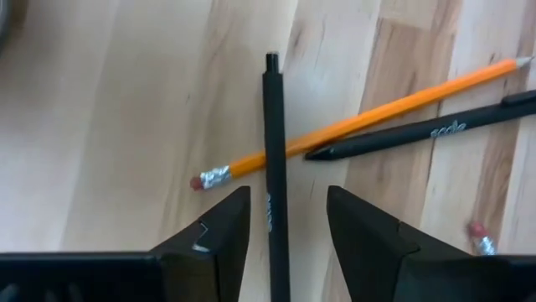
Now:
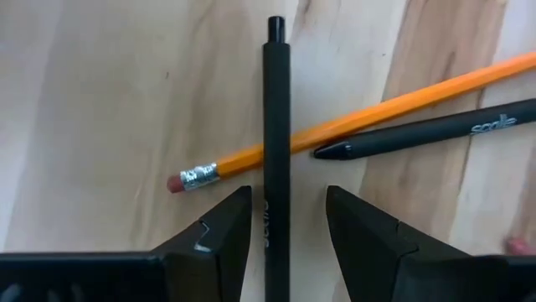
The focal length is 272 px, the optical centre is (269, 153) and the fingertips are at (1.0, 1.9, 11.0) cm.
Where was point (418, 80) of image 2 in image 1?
[388, 95]
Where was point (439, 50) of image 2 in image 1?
[403, 71]
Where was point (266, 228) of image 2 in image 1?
[269, 215]
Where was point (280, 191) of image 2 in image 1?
[279, 189]
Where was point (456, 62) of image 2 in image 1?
[418, 80]
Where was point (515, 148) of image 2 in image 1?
[471, 148]
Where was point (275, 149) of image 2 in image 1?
[274, 155]
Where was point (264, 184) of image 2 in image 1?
[266, 183]
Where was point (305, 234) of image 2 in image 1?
[300, 223]
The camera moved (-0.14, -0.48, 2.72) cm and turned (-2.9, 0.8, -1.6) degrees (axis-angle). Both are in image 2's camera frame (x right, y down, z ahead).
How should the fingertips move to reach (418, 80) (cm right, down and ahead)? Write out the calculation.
In image 1: (388, 95)
Lens distortion: small
With the camera's turn undone = (388, 95) rotated by (2.9, -0.8, 1.6) degrees = (387, 84)
Parallax in x = 387 − 418 = -31 px
Pixels from centre = 387 − 269 = 118 px
Depth = (focal length × move right − pixels from centre × move ahead) ÷ parallax = (272 × (-0.14) − 118 × 2.72) ÷ (-31) = (-38.08 − 320.96) ÷ (-31) = -359.04 ÷ (-31) = 11.6 cm
Right of the camera = (x − centre x) × depth ÷ focal length = (418 − 269) × 11.6 ÷ 272 = 6.4 cm
Down from the camera = (y − centre y) × depth ÷ focal length = (80 − 153) × 11.6 ÷ 272 = -3.1 cm
From the fingertips = (right, down, depth) − fingertips = (6.4, -3.1, 11.6) − (1.0, 1.9, 11.0) = (5.4, -5.0, 0.6) cm
Between the fingers? no
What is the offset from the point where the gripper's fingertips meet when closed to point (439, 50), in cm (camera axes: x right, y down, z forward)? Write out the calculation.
In image 1: (403, 71)
Lens distortion: small
With the camera's turn undone = (403, 71) rotated by (2.9, -0.8, 1.6) degrees = (403, 60)
Parallax in x = 403 − 439 = -36 px
Pixels from centre = 403 − 269 = 134 px
Depth = (focal length × move right − pixels from centre × move ahead) ÷ parallax = (272 × (-0.14) − 134 × 2.72) ÷ (-36) = (-38.08 − 364.48) ÷ (-36) = -402.56 ÷ (-36) = 11.2 cm
Right of the camera = (x − centre x) × depth ÷ focal length = (439 − 269) × 11.2 ÷ 272 = 7.0 cm
Down from the camera = (y − centre y) × depth ÷ focal length = (50 − 153) × 11.2 ÷ 272 = -4.2 cm
From the fingertips = (right, down, depth) − fingertips = (7.0, -4.2, 11.2) − (1.0, 1.9, 11.0) = (6.0, -6.1, 0.2) cm
Between the fingers? no
